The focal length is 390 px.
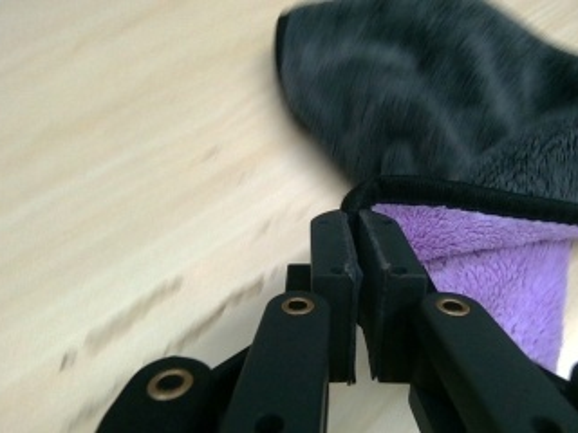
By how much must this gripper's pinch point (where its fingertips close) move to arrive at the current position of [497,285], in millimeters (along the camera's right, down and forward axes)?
(58, 18, 24)

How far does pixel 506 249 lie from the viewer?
14.3 centimetres

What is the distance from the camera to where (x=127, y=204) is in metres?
0.205

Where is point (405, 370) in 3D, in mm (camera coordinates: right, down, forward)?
(23, 31, 77)

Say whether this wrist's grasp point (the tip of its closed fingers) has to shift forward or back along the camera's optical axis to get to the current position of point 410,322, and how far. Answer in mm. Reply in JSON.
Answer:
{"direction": "back", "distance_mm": 39}

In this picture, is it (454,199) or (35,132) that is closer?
(454,199)

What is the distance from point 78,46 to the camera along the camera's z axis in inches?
10.96

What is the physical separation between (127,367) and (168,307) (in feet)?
0.091

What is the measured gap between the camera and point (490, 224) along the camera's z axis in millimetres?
131

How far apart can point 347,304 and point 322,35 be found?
0.192 metres

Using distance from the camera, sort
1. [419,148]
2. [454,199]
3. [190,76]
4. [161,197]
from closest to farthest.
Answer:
[454,199] < [419,148] < [161,197] < [190,76]

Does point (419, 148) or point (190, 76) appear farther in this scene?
point (190, 76)

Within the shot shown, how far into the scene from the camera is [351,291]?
0.250 ft

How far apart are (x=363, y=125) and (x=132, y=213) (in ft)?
0.404

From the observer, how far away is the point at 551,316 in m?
0.133

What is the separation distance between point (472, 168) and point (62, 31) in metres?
0.292

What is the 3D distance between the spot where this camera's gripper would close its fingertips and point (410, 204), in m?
0.033

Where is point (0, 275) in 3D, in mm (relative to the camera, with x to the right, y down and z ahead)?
(-133, 27, 190)

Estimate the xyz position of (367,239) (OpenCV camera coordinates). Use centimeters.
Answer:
(1.8, 0.5, 8.9)

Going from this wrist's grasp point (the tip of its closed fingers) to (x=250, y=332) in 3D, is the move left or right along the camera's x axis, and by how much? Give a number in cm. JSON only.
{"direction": "left", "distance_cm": 3.4}

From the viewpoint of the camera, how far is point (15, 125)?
0.790 feet

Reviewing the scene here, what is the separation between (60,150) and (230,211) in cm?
10.8

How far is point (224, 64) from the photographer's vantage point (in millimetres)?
261

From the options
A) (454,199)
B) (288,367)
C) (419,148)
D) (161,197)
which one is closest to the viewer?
(288,367)

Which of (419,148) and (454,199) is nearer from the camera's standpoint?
(454,199)

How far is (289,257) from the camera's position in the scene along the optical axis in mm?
185

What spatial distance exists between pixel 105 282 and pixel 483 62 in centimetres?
21.6
